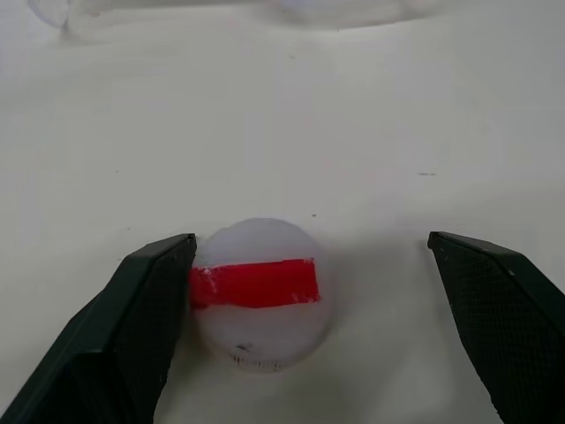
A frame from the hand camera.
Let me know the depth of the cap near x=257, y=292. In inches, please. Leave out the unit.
3.2
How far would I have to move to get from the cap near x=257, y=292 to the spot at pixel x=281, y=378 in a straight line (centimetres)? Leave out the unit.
2.2
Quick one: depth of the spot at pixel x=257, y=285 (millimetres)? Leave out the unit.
82
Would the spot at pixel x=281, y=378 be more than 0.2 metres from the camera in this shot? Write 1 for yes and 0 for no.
0
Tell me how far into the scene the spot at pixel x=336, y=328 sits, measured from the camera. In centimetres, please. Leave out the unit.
9.1
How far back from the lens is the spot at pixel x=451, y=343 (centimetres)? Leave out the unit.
9.2
